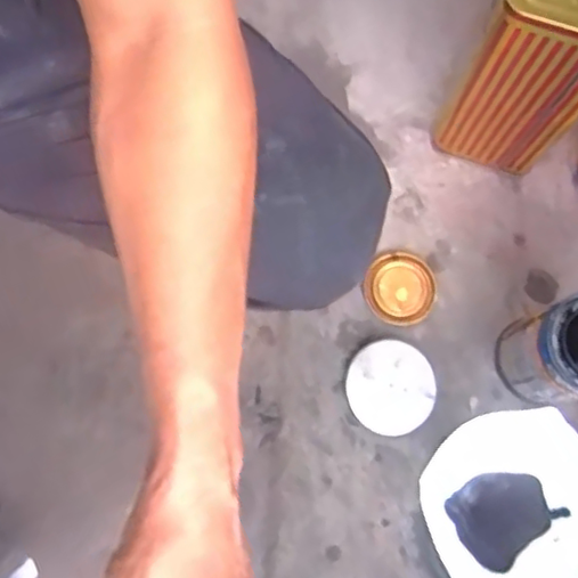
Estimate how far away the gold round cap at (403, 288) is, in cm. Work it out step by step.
Opposite edges: (399, 250), (399, 326)
Actual span ≈ 7.1 cm
Apparent span = 326 - 250 = 76 px
Focal length ≈ 680 px
Distance from the camera = focal length × actual span / apparent span = 680 × 7.1 / 76 = 63.5 cm
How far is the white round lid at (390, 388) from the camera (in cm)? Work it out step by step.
Opposite edges: (390, 338), (390, 437)
Actual span ≈ 8.7 cm
Apparent span = 437 - 338 = 99 px
Distance from the camera = focal length × actual span / apparent span = 680 × 8.7 / 99 = 59.8 cm
